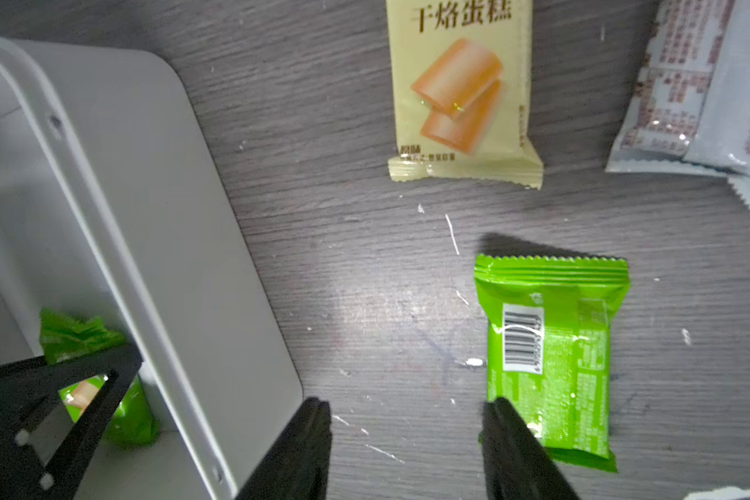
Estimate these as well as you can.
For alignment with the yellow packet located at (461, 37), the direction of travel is right.
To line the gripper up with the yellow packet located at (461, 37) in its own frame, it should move 0.01 m to the right and 0.08 m up.
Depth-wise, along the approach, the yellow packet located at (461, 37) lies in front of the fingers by 0.06 m.
